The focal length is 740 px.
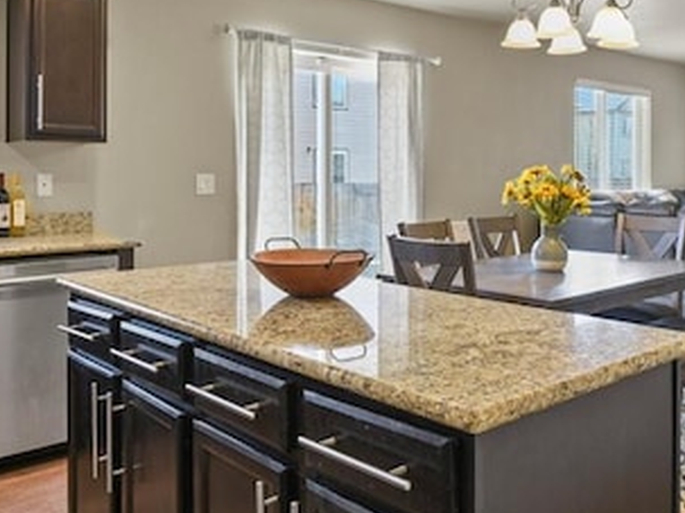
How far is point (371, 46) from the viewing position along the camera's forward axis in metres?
5.27

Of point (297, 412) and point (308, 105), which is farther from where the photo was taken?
point (308, 105)

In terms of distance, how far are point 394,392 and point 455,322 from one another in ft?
1.81

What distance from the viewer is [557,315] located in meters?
1.80

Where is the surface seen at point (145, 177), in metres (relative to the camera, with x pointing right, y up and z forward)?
(-1.12, 0.46, 4.18)

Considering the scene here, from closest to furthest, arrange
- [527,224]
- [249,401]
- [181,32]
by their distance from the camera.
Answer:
[249,401] → [181,32] → [527,224]

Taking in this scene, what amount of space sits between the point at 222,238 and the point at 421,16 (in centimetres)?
246

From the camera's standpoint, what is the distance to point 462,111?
19.8 ft

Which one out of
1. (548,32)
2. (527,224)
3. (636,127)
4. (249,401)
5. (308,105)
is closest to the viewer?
(249,401)

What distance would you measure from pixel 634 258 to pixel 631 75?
4.48 metres

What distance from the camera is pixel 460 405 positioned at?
3.63 ft

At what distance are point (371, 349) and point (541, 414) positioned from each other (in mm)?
354

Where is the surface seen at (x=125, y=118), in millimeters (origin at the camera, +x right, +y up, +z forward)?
(-1212, 774, 4051)

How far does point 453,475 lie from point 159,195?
134 inches

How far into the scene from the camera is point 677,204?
729cm

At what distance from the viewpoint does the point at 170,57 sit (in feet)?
13.8

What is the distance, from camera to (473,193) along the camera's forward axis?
6170mm

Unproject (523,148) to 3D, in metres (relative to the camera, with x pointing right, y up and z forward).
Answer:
(1.62, 0.98, 6.57)

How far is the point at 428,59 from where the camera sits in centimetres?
565

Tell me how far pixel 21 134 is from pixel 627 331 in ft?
9.79

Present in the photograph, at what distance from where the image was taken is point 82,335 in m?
2.17

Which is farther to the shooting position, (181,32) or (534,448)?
(181,32)

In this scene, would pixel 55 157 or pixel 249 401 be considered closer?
pixel 249 401
